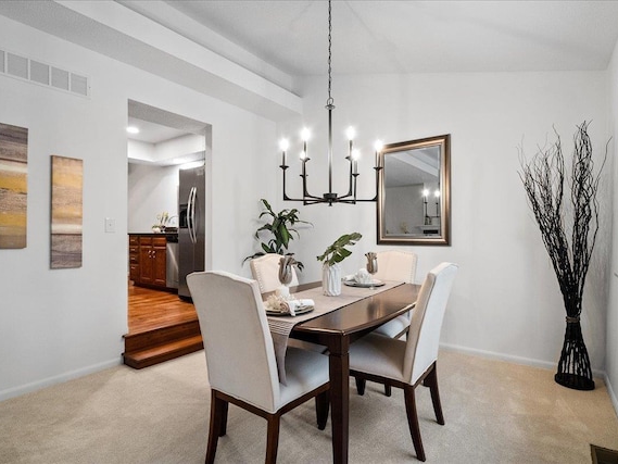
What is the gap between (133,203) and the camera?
7.48m

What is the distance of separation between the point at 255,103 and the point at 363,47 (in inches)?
54.8

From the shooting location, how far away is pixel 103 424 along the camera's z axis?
2.24m

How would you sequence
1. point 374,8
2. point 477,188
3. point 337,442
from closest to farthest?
point 337,442 → point 374,8 → point 477,188

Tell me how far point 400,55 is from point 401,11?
2.46ft

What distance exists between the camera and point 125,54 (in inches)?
120

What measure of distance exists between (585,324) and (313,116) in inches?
136

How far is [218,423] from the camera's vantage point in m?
1.83

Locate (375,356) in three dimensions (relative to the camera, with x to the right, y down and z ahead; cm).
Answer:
(37, 69, 203)

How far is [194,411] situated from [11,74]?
2.63 meters

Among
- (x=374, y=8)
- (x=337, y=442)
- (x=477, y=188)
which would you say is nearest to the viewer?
(x=337, y=442)

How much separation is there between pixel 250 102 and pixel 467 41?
7.57ft

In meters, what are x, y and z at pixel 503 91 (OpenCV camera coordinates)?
(1.75, -1.26, 3.26)

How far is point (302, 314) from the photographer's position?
1.91m

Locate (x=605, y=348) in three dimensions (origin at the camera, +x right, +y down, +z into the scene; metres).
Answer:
(2.31, 0.90, 2.81)

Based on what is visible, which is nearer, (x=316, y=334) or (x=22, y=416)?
(x=316, y=334)

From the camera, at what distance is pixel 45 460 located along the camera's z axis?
6.22ft

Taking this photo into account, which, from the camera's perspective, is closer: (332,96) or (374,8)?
(374,8)

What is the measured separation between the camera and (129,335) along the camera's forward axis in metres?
3.27

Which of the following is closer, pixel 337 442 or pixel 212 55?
pixel 337 442

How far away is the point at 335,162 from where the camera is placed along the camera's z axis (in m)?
4.31

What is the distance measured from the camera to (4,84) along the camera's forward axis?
8.48 ft

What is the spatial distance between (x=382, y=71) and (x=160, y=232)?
15.0 ft
